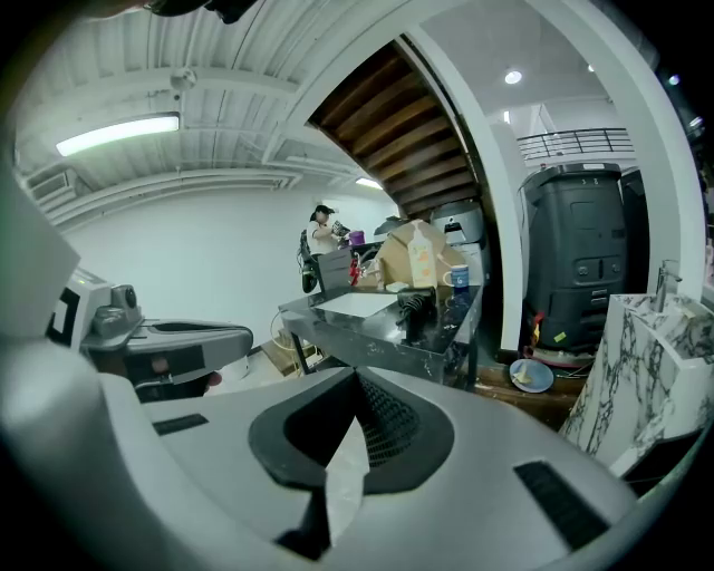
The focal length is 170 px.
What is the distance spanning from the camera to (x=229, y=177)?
1.765 metres

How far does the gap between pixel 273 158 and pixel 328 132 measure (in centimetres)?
91.1

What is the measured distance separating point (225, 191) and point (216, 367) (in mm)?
3110

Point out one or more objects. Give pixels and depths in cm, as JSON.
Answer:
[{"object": "black hair dryer", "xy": [416, 311], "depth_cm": 44.0}]

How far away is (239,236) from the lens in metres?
2.226

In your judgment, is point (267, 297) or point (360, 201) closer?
point (267, 297)

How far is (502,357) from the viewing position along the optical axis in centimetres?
75.4

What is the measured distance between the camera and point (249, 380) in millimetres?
1578

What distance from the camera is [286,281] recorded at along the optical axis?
269.8 cm

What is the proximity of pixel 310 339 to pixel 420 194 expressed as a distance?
256.6 centimetres

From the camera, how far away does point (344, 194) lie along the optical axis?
11.546 ft

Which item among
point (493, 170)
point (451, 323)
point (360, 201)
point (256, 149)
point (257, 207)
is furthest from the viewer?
point (360, 201)

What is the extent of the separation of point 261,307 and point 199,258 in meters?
1.181

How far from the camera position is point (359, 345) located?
0.470 m

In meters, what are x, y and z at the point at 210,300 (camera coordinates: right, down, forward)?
(-2.056, 0.239, 1.947)

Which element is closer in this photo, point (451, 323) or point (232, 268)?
point (451, 323)

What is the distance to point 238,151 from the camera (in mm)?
1667

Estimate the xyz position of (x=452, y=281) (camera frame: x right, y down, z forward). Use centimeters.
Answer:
(39.3, -0.9, 63.0)
